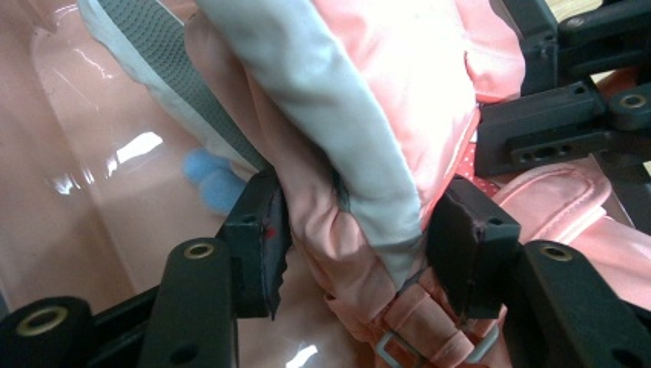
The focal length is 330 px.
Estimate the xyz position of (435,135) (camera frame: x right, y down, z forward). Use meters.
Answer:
(0.031, -0.014, 0.095)

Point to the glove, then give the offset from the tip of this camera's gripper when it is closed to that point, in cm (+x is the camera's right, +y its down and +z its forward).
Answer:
[384,77], offset (0.4, -3.3, -3.5)

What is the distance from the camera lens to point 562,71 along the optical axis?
12.8 centimetres

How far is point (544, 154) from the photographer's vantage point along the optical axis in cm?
11.2

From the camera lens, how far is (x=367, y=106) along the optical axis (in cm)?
7.0

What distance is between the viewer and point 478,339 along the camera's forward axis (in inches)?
3.39

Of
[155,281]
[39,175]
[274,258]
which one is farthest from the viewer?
[155,281]

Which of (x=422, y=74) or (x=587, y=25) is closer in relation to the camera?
(x=422, y=74)

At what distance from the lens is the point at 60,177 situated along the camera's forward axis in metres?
0.128

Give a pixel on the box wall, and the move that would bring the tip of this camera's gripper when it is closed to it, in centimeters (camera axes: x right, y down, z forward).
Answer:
(62, 192), offset (-10.8, -0.4, 1.0)

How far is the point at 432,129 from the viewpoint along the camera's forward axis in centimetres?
9.4

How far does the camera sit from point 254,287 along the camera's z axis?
0.249 ft

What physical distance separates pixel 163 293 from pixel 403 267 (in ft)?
0.190

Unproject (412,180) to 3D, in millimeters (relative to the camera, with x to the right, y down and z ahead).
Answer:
(21, -1, 79)

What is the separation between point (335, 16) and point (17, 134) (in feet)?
0.375

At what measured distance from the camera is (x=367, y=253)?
87mm

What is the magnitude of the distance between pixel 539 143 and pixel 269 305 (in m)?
0.099

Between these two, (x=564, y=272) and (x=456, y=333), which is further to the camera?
(x=456, y=333)

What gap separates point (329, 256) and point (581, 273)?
0.053 metres
